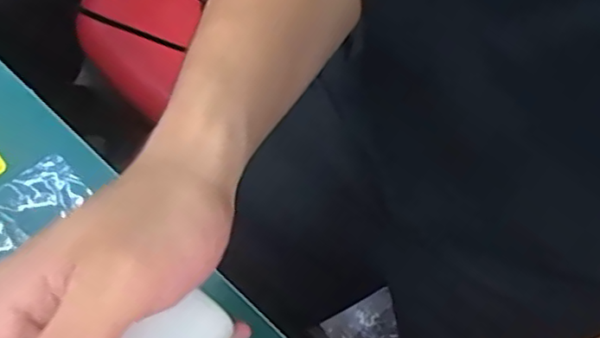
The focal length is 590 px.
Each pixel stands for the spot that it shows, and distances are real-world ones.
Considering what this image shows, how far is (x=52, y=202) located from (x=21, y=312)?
7.49 inches

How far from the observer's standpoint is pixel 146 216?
0.714ft

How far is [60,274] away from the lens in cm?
20.7

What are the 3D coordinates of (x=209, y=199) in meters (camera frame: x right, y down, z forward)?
(-0.033, 0.012, 0.234)

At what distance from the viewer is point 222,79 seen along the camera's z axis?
0.269m

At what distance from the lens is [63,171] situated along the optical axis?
15.54 inches

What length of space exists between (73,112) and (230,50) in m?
1.004

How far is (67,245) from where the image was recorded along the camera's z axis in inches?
8.48

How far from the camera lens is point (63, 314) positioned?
7.70 inches

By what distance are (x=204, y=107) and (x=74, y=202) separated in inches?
6.66

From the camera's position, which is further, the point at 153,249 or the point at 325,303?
the point at 325,303

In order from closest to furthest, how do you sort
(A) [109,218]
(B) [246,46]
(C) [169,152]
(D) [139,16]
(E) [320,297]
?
(A) [109,218], (C) [169,152], (B) [246,46], (E) [320,297], (D) [139,16]

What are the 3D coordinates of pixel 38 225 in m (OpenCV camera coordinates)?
(-0.156, 0.035, 0.385)

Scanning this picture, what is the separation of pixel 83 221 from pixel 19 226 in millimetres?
183

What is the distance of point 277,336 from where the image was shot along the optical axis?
0.402 m

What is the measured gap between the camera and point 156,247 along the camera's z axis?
20.9 cm

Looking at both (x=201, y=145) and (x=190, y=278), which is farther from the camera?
(x=201, y=145)

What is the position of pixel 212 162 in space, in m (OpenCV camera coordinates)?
(-0.034, -0.002, 0.247)

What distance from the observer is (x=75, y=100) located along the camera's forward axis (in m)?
1.214

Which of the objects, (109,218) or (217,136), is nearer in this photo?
(109,218)

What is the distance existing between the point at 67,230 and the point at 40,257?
1.3 cm

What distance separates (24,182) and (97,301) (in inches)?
8.94

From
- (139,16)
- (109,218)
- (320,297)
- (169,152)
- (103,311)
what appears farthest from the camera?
(139,16)
